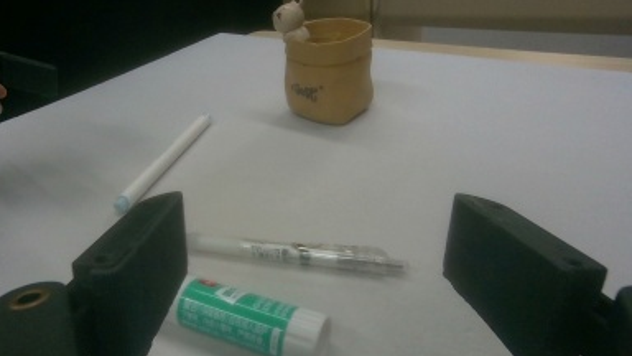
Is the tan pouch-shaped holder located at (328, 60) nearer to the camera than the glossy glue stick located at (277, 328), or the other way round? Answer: That would be the glossy glue stick.
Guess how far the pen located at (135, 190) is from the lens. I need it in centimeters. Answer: It's roughly 28.3 cm from the lens.
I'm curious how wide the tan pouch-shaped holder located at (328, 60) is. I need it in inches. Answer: 3.0 in
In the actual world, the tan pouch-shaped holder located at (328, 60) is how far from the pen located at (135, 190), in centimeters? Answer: About 18.9 cm.
